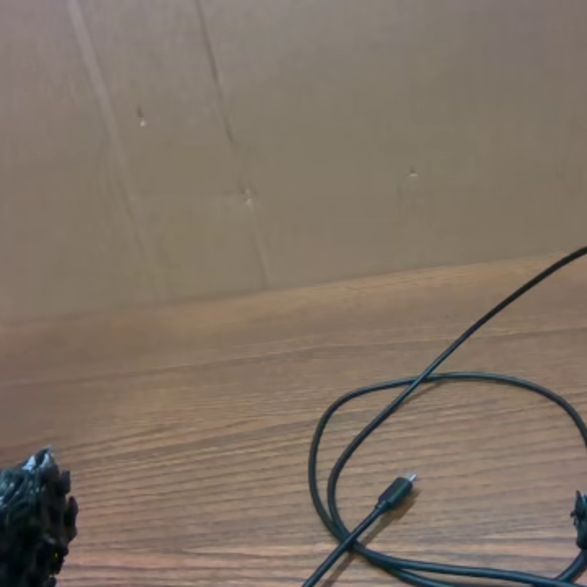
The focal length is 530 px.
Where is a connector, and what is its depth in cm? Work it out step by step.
Pixel: (398, 489)
Endpoints: (381, 508), (415, 473)
Size in pixels = sqrt((415 - 381)**2 + (508 - 473)**2) = 49 px
Physical size ~ 3.1 cm
Distance = focal length * physical size / size in pixels = 530 * 3.1 / 49 = 33.5 cm
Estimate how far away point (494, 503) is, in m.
0.312
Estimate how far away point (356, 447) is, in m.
0.377
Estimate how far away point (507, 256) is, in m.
0.615
